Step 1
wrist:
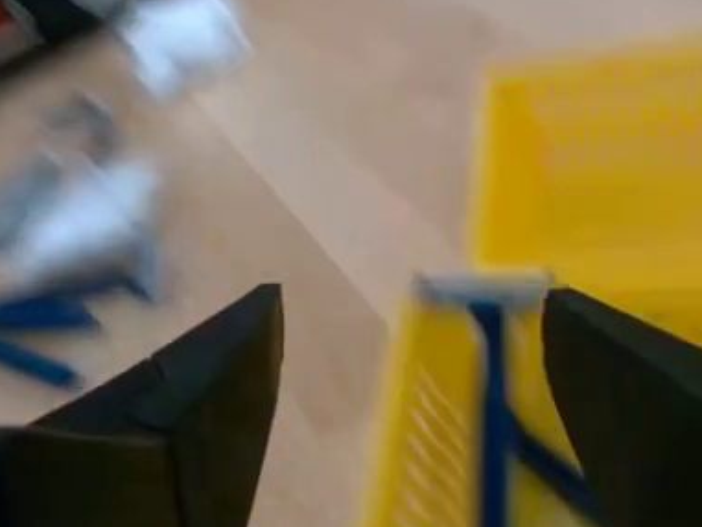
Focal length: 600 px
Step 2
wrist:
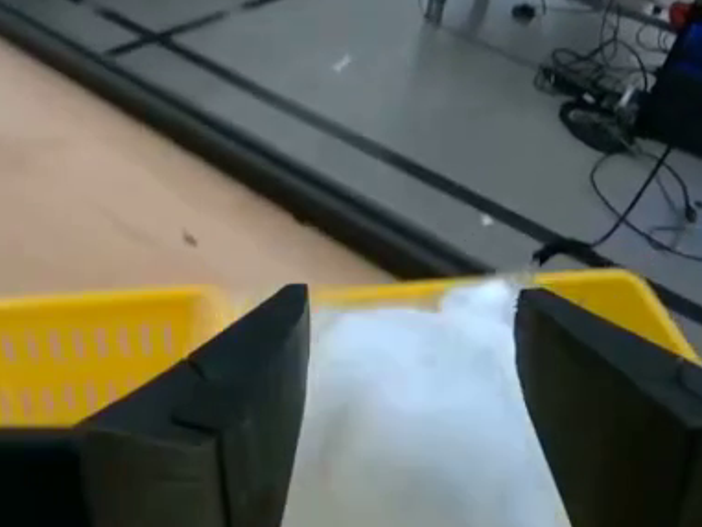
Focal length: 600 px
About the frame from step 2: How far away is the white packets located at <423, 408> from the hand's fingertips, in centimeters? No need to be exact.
7 cm.

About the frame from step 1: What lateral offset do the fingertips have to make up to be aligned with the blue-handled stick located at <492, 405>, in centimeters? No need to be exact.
Right 3 cm.

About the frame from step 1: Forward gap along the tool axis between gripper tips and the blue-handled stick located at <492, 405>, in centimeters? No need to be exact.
5 cm.

